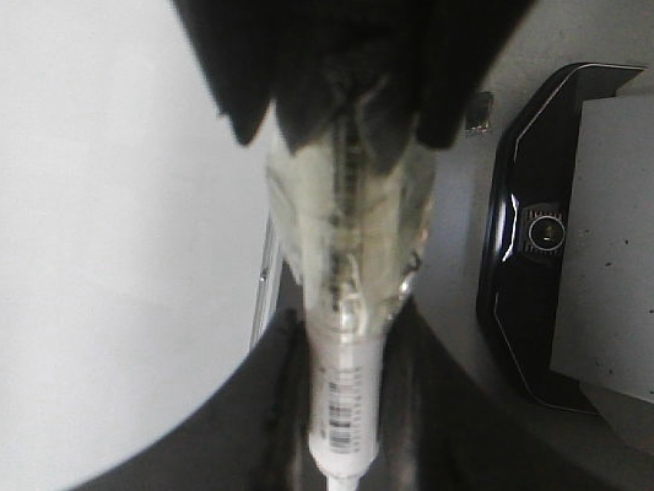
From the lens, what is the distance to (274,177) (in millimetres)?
94

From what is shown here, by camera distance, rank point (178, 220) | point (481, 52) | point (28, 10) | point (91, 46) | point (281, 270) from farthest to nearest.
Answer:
point (281, 270)
point (178, 220)
point (91, 46)
point (28, 10)
point (481, 52)

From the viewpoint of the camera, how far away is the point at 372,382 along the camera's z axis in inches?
4.45

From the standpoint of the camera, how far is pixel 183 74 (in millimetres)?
328

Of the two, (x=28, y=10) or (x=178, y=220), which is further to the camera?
(x=178, y=220)

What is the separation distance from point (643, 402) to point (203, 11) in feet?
2.299

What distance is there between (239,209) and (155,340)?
9.1cm

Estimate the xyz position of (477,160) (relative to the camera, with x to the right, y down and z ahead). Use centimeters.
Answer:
(26.8, -15.1, 105.3)

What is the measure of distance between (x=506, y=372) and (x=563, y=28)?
605 millimetres

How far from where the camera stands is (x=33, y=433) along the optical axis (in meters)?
0.300

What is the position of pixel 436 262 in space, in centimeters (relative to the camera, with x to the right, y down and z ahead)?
(19.6, 3.0, 107.3)

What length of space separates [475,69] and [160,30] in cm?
28.3

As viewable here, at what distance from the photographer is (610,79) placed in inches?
35.26

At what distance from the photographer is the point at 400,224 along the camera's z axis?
0.313ft

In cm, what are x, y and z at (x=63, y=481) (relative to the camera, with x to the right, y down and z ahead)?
(-13.2, 11.8, 31.5)

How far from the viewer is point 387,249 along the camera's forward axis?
0.317 ft

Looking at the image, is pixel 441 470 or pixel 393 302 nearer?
pixel 441 470

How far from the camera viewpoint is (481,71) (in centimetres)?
6.6

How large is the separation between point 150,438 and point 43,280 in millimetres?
115

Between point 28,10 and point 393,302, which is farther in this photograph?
point 28,10

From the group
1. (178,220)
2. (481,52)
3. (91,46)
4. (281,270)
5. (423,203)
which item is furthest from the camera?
(281,270)

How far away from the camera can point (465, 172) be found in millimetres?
1057
